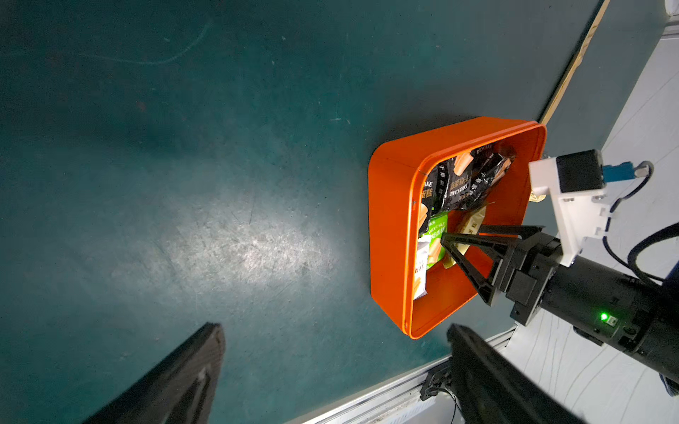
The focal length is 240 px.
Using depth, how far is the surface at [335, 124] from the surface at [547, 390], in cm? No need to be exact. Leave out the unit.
84
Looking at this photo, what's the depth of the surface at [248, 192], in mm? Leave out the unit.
165
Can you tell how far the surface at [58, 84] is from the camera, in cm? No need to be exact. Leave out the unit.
11
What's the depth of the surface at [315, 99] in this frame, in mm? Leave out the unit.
166
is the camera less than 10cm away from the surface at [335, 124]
nope
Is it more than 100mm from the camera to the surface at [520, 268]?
yep
